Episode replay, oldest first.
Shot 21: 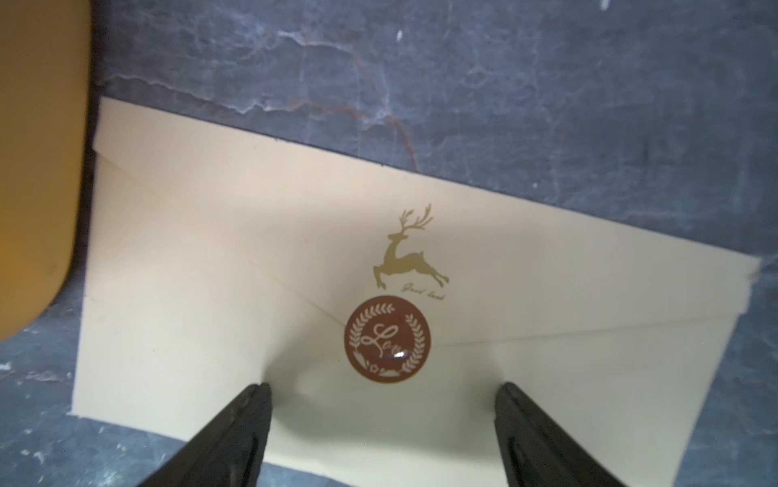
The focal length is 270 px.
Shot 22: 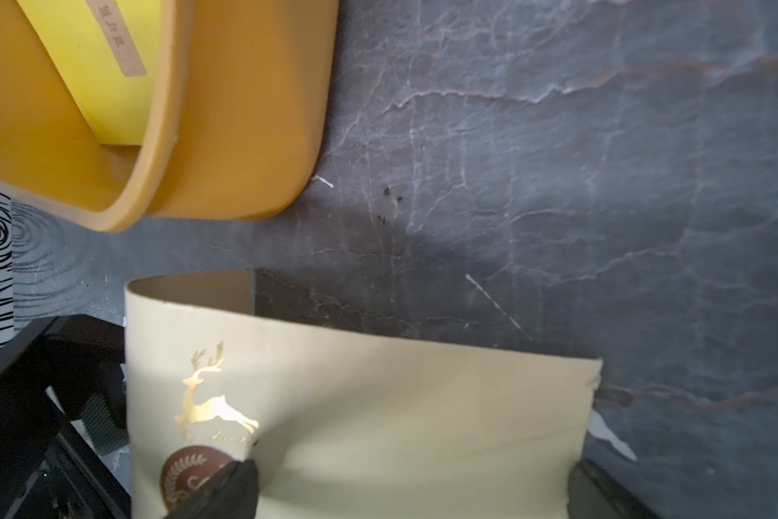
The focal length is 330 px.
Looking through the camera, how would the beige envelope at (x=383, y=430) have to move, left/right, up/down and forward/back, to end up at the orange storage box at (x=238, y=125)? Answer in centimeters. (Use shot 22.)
5.0 cm left / 8.6 cm up / 1.8 cm forward
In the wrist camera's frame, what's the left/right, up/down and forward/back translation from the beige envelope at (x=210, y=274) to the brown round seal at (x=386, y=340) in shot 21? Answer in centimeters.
6.3 cm right / 2.1 cm down / 0.0 cm back
